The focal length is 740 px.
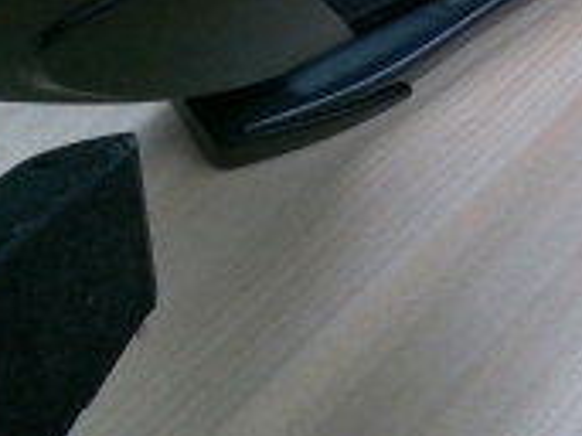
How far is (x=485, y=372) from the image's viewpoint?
0.546 feet

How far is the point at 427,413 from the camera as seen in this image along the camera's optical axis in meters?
0.165

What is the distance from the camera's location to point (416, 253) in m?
0.174

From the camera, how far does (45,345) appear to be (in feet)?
0.260

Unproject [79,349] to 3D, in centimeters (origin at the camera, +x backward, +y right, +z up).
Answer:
(-8.5, -2.1, -1.3)

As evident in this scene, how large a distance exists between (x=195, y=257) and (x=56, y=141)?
0.140 feet

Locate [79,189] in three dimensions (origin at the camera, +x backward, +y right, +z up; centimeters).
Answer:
(-8.3, -2.1, 0.3)

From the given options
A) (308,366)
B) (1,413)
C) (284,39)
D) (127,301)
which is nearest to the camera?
(1,413)

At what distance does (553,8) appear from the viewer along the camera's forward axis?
19.0 cm

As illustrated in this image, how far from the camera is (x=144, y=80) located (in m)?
0.128

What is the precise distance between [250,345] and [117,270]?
8.3cm

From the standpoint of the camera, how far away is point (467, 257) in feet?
0.569

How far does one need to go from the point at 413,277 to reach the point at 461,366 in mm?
23

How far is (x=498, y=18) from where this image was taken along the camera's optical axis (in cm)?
18.3

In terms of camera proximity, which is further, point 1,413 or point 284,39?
point 284,39

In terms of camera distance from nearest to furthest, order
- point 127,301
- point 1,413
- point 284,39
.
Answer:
point 1,413
point 127,301
point 284,39

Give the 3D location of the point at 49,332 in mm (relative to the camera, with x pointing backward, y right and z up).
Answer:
(-79, -23, -11)

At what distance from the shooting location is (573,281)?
0.171 meters

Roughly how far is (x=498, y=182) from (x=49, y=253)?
125 millimetres

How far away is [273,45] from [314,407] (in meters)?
0.078

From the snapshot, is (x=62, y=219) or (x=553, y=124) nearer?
(x=62, y=219)

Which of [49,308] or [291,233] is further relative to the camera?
[291,233]

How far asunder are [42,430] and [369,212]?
0.108 meters
